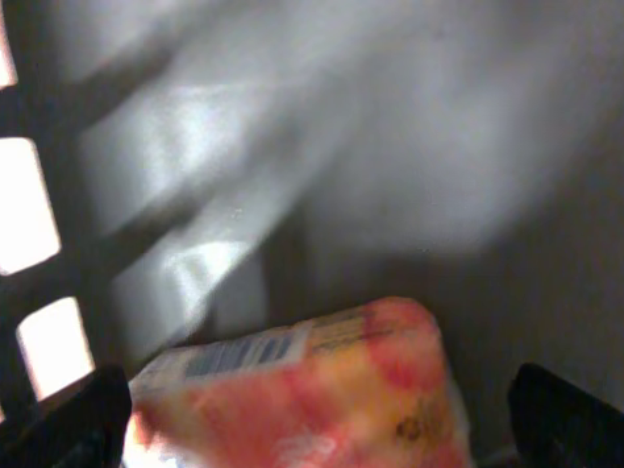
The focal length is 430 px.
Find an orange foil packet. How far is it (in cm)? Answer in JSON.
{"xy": [319, 397], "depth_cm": 8.6}
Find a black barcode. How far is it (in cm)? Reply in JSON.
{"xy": [252, 351], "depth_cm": 9.9}
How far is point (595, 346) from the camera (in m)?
0.10
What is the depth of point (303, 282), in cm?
10.8
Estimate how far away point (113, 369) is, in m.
0.09
